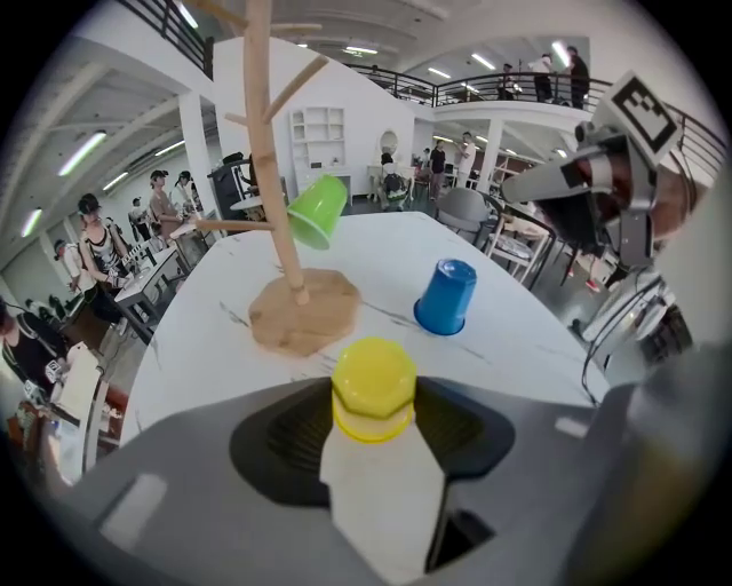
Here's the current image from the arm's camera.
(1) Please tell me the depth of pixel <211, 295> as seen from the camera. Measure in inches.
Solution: Roughly 9.9 in.
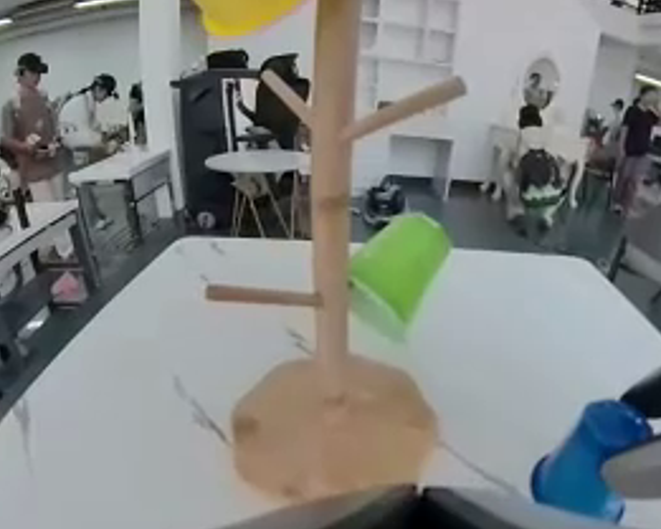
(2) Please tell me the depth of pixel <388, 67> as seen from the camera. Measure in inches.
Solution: Roughly 131.7 in.
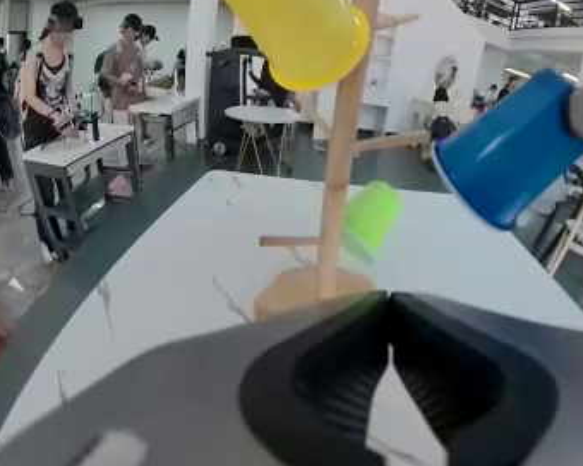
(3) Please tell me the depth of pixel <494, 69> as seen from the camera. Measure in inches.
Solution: Roughly 146.5 in.
